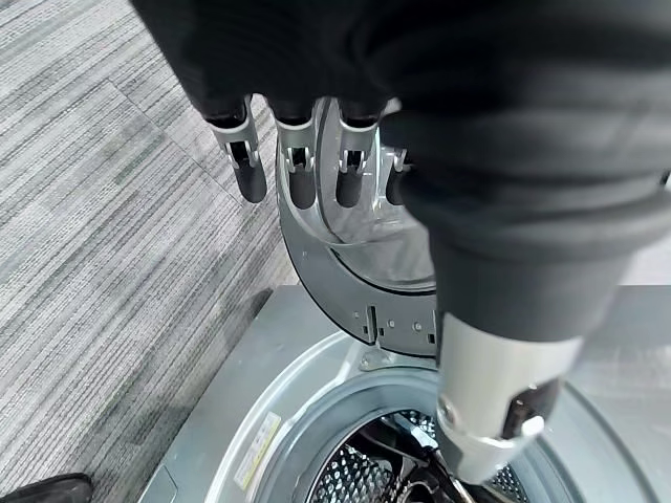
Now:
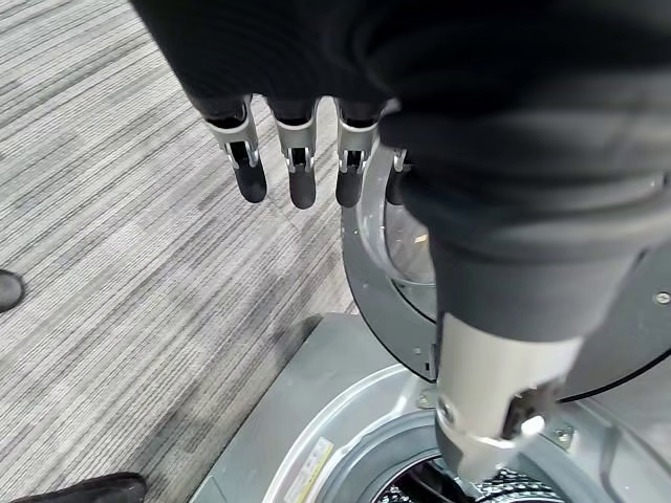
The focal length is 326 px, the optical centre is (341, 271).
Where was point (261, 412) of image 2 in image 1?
[212, 394]
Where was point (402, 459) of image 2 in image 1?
[350, 424]
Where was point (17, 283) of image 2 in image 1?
out of view
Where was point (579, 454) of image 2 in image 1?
hidden
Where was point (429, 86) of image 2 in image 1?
on the gripper
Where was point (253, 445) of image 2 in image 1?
[203, 429]
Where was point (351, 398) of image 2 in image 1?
[299, 370]
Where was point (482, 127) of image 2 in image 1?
on the gripper
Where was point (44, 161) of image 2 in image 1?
out of view
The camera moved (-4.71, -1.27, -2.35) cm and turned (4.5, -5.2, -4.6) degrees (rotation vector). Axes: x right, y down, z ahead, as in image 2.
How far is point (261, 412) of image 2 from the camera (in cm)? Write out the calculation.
Same point in image 1: (212, 394)
Lens distortion: small
Corrected for the turn = (212, 394) rotated by (-4.5, 5.2, 4.6) degrees = (231, 410)
Shift in x = 231 − 261 = -30 px
Pixels from centre = 231 − 341 = -110 px
Depth = (focal length × move right − pixels from centre × move ahead) ÷ shift = (326 × (-4.71) − (-110) × (-2.35)) ÷ (-30) = (-1535.46 − 258.5) ÷ (-30) = -1793.96 ÷ (-30) = 59.8 cm
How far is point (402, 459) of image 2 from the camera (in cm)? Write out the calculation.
Same point in image 1: (350, 424)
Lens distortion: small
Corrected for the turn = (350, 424) rotated by (-4.5, 5.2, 4.6) degrees = (367, 459)
Shift in x = 367 − 402 = -35 px
Pixels from centre = 367 − 341 = 26 px
Depth = (focal length × move right − pixels from centre × move ahead) ÷ shift = (326 × (-4.71) − 26 × (-2.35)) ÷ (-35) = (-1535.46 − (-61.1)) ÷ (-35) = -1474.36 ÷ (-35) = 42.1 cm
